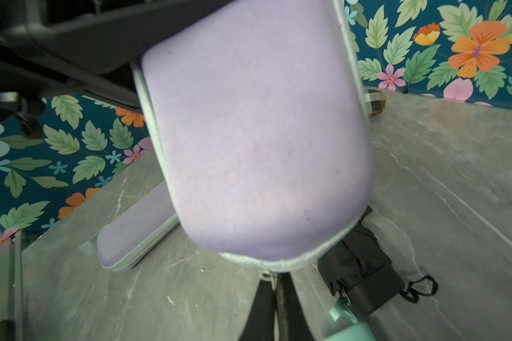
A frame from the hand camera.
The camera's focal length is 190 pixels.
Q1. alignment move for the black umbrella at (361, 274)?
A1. 9.1 centimetres right, then 9.2 centimetres down

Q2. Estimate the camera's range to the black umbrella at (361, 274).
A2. around 19.5 centimetres

